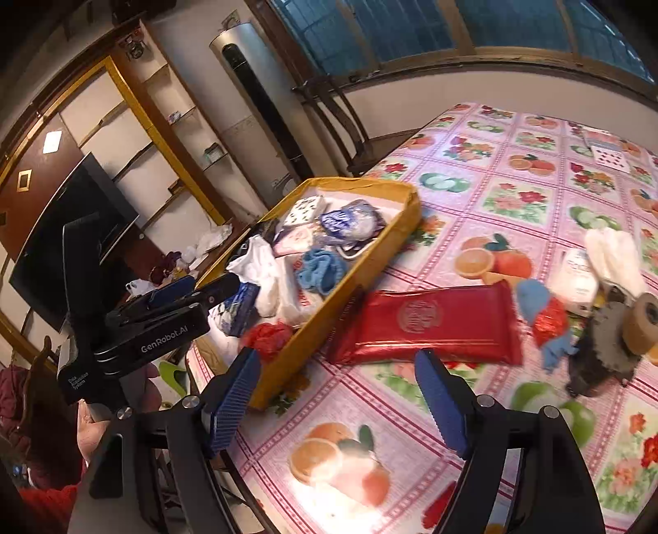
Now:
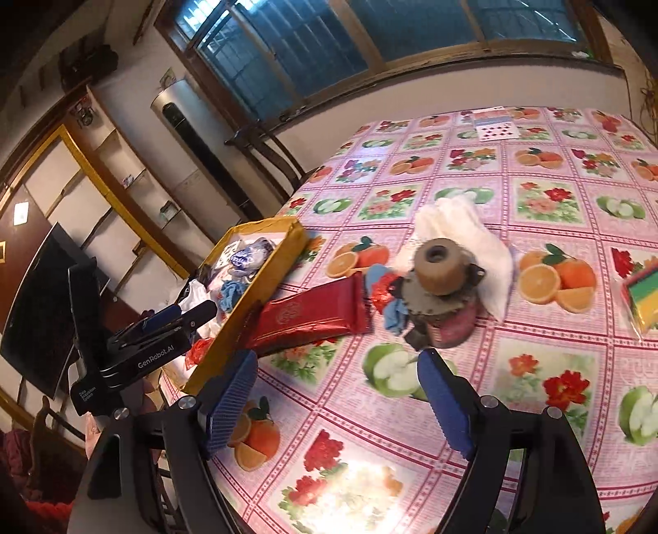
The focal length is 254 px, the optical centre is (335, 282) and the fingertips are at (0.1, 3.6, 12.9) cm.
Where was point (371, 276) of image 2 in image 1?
[535, 296]
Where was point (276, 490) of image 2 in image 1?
out of view
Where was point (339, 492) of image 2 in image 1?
out of view
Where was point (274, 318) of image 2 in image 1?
[395, 320]
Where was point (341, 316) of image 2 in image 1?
[497, 339]
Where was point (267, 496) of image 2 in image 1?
out of view
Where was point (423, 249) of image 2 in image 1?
[640, 301]
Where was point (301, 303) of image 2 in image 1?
[438, 308]
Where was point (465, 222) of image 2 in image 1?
[633, 265]
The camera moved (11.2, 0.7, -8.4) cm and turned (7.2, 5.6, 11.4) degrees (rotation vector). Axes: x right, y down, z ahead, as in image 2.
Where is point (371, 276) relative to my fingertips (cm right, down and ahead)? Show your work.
Match in image 1: (535, 296)
Lens distortion: too large to triangulate
Depth by eye ≈ 26.2 cm
Right of the camera = (x - centre x) × depth / focal length = (371 - 335) × 26.2 / 254 = 3.7 cm
Down from the camera = (y - centre y) × depth / focal length = (276 - 282) × 26.2 / 254 = -0.6 cm
From the fingertips = (right, down, depth) - fingertips = (3.7, -0.6, 26.2) - (0.1, 3.6, 12.9) = (3.6, -4.2, 13.3) cm
Between the fingers? no
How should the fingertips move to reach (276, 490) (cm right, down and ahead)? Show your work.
Match in image 1: out of view, so can't triangulate
Depth by eye ≈ 16.7 cm
Right of the camera ≈ -5.3 cm
Down from the camera ≈ 18.8 cm
From the fingertips = (right, down, depth) - fingertips = (-5.3, 18.8, 16.7) - (0.1, 3.6, 12.9) = (-5.4, 15.2, 3.8) cm
Between the fingers? no
